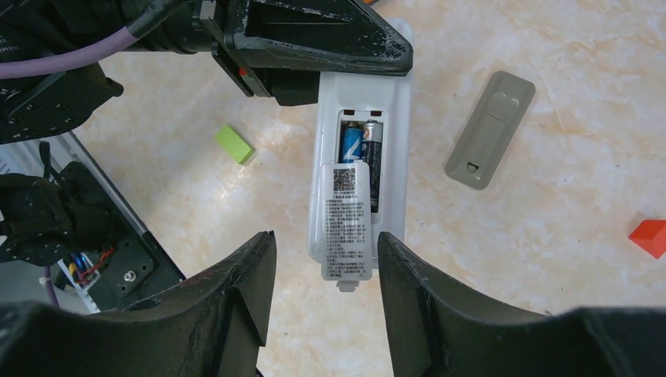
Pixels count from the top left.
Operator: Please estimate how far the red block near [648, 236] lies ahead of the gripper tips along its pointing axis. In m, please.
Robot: 0.10 meters from the fingertips.
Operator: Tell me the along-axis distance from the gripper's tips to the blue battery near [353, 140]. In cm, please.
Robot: About 5 centimeters, forward only.
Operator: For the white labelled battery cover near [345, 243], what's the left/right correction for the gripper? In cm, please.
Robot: I'd say 1 centimeter to the right.
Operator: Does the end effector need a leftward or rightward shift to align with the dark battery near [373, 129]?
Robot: My answer: right.
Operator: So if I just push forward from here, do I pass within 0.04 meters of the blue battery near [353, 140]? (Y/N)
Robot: Y
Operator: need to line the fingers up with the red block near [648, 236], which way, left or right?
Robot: Looks like right.
